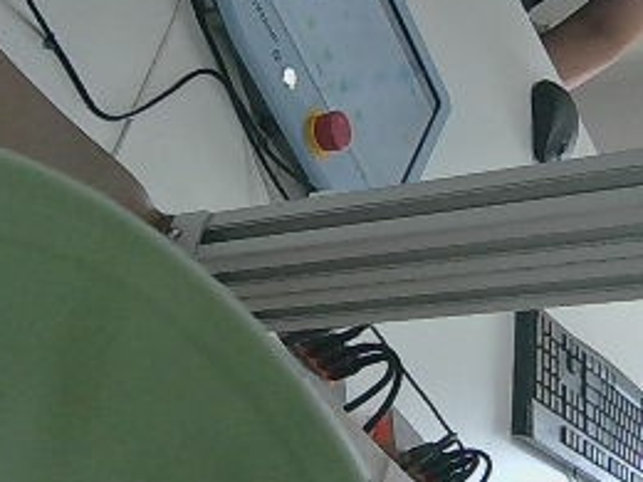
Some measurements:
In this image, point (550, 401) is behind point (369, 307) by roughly 68 centimetres.
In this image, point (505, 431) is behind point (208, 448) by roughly 92 centimetres.
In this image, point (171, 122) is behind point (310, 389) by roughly 52 centimetres.
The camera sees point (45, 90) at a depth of 64 centimetres.
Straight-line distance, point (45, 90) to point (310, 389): 47 centimetres.
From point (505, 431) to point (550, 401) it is 9 centimetres.
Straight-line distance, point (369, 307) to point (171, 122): 27 centimetres.
